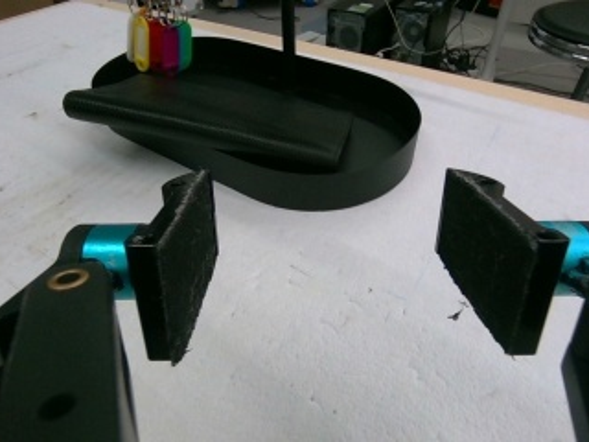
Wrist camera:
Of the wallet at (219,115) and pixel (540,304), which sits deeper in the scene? wallet at (219,115)
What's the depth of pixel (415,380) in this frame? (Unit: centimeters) 17.7
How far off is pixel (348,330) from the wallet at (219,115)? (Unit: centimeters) 16.5
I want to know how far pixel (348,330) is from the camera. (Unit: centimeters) 19.6
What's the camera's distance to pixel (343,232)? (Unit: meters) 0.245
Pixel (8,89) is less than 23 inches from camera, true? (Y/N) Y
